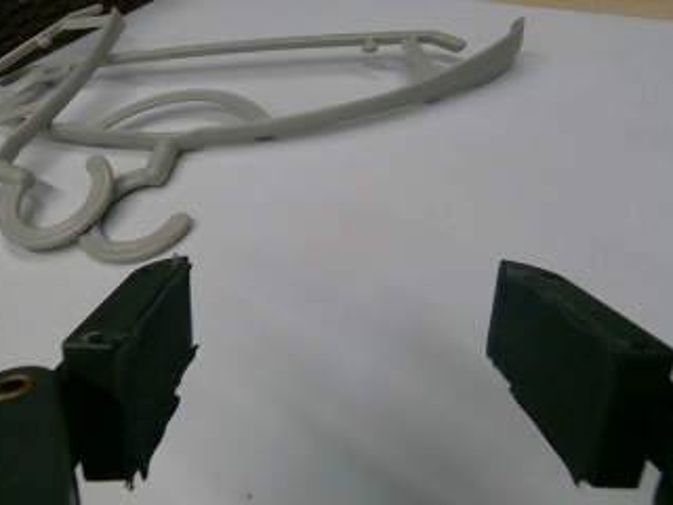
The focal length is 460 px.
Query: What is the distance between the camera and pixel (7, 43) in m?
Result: About 0.355m.
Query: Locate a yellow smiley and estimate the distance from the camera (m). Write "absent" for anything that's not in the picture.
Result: absent
